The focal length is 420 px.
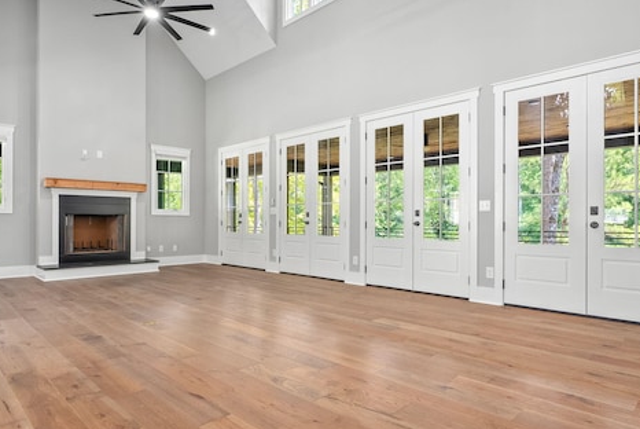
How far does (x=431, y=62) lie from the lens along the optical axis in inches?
214

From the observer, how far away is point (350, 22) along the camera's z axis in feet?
20.6

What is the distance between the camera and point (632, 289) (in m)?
4.07

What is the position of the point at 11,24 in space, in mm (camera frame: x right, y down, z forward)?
(-4986, -3073, 6500)

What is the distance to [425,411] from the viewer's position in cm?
207

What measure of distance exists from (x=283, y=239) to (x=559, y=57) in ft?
15.3

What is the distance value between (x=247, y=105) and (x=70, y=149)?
127 inches

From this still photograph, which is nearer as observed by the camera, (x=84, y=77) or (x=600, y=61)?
(x=600, y=61)

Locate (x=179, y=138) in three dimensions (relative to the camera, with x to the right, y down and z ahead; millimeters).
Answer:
(-2954, -1588, 8627)

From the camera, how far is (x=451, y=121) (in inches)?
209

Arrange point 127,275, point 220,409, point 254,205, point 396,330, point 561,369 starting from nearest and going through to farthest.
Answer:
point 220,409, point 561,369, point 396,330, point 127,275, point 254,205

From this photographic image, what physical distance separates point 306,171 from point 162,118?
3.50 metres

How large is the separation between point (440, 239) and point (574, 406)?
3.20 m

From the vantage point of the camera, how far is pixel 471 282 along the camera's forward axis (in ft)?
16.5

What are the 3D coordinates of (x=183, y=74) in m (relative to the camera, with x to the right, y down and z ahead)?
(-2.90, -2.93, 8.74)

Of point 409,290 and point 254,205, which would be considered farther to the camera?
point 254,205

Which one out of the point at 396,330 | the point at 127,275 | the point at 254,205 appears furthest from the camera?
the point at 254,205

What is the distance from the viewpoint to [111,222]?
741 centimetres

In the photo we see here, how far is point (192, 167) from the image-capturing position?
8845mm

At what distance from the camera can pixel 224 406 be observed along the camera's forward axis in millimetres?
2034

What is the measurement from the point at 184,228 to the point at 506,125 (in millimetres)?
6306

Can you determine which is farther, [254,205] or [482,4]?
[254,205]

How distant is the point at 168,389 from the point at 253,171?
241 inches
